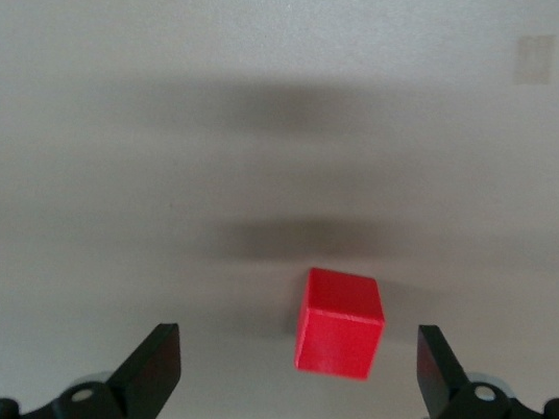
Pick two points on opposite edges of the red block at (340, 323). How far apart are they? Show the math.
Real span ≈ 6.7 cm
Endpoints: (331, 374), (350, 274)
Span in pixels = sqrt((350 - 331)^2 + (374 - 274)^2) = 102 px
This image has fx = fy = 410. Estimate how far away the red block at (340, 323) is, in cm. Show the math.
Depth = focal length * real span / span in pixels = 410 * 6.7 / 102 = 26.9 cm
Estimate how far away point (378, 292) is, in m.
0.28
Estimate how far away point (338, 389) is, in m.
0.33
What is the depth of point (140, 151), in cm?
26.2
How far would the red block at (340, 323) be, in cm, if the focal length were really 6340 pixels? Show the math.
Depth = focal length * real span / span in pixels = 6340 * 6.7 / 102 = 416.5 cm
